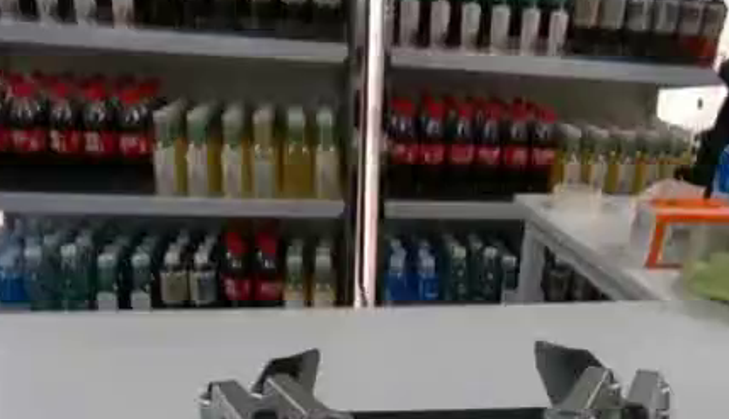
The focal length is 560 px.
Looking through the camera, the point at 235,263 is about 1.39 metres away.
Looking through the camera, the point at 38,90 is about 1.34 metres away.
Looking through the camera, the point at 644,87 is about 1.72 metres away.
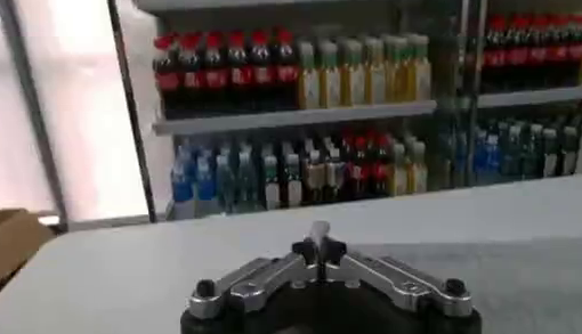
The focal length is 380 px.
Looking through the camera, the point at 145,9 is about 1.06 metres away.
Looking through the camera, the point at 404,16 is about 1.47 metres away.
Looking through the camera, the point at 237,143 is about 1.36 metres away.
